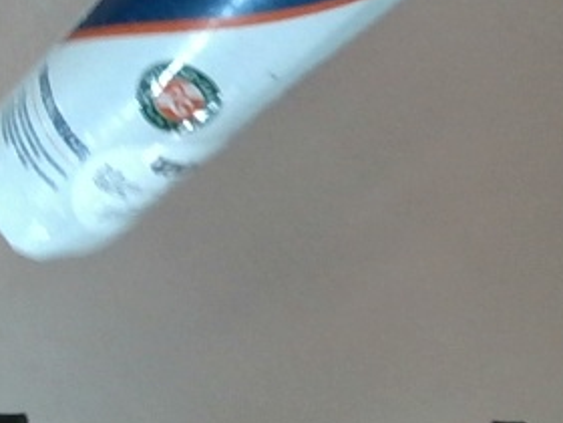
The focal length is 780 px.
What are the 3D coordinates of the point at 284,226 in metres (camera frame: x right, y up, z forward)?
(0.002, -0.007, 0.390)

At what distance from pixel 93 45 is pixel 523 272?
23.2 cm

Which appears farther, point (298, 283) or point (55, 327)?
point (55, 327)

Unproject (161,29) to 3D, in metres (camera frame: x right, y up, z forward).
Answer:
(-0.039, 0.060, 0.254)

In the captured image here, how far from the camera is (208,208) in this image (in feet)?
1.28

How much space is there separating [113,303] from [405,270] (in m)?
0.17

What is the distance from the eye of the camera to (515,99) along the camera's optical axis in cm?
32.4

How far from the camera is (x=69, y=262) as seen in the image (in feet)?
1.42

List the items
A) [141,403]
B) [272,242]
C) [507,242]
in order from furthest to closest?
[141,403], [272,242], [507,242]

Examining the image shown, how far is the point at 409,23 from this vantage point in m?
0.31

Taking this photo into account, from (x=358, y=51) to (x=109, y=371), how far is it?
26.8 centimetres

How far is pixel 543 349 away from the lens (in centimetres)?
40.9

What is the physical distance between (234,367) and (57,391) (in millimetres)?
127

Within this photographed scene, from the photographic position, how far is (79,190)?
302 mm

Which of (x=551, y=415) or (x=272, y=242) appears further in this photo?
(x=551, y=415)

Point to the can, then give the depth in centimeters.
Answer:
(204, 21), 24.7 centimeters

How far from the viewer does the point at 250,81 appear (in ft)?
0.86

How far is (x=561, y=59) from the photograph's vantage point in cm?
30.9
